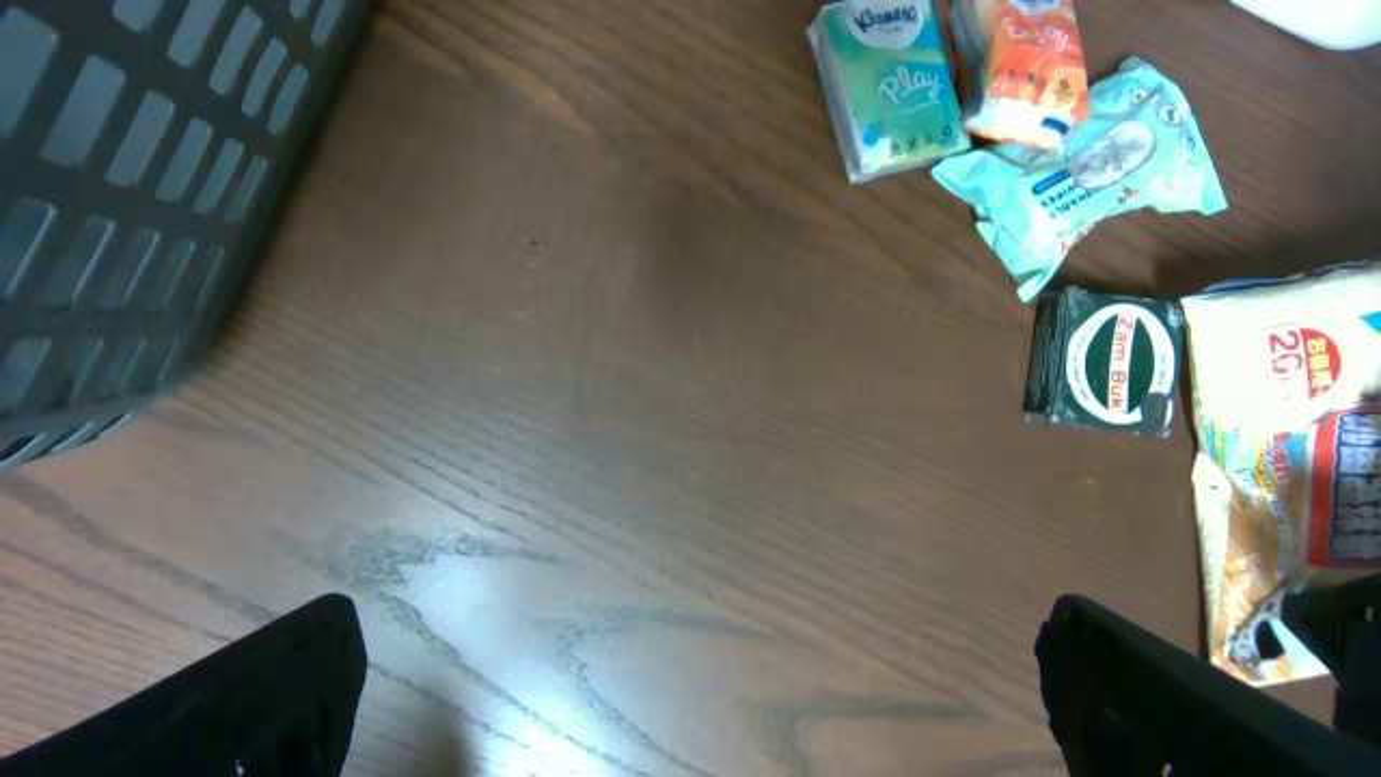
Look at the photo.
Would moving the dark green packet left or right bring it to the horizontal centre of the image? left
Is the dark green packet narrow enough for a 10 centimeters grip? yep
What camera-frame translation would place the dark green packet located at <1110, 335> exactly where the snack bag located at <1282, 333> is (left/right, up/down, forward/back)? right 9.3 centimeters, up 0.2 centimeters, forward 1.4 centimeters
